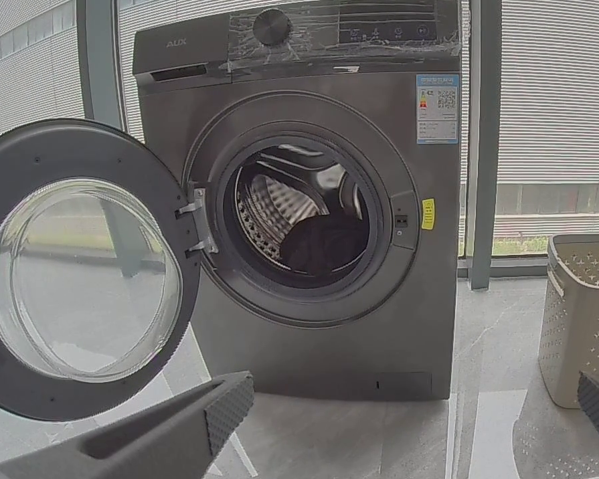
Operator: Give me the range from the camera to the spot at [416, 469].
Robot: It's about 0.594m away.
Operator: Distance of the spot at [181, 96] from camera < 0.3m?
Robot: no
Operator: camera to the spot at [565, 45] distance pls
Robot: 0.770m, roughly.
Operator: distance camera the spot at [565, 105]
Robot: I'd estimate 0.849m.
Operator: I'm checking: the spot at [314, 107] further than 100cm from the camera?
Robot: no
